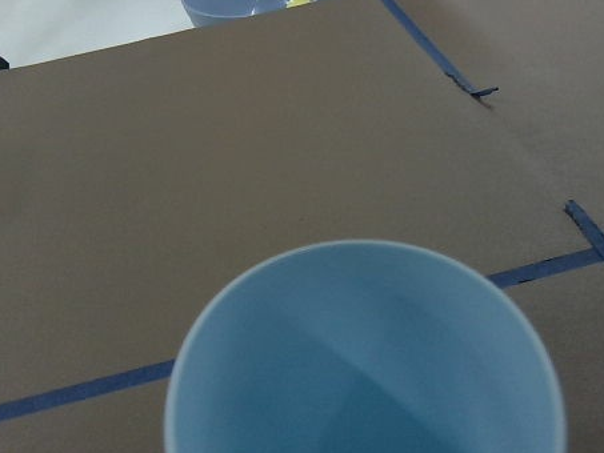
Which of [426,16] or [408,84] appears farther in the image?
[426,16]

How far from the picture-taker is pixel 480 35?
0.499 m

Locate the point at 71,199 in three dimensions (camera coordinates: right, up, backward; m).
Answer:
(-0.153, 0.018, -0.417)

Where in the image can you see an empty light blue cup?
(363, 385)

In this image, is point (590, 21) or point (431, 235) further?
point (590, 21)

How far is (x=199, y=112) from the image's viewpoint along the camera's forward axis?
0.477m

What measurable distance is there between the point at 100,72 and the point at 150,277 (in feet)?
0.926

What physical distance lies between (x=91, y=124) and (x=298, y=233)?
226 mm

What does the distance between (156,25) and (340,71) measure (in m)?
0.483

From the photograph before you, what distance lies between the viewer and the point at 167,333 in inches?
12.49

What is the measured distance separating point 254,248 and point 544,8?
0.350m

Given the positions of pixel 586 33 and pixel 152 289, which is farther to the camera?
pixel 586 33

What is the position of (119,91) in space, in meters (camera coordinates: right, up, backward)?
(-0.154, 0.114, -0.524)

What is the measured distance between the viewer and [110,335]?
1.058 ft

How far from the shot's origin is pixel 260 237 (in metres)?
0.359

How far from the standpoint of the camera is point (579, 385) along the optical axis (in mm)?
259

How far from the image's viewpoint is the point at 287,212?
37.1 centimetres

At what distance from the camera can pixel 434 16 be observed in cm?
53.9
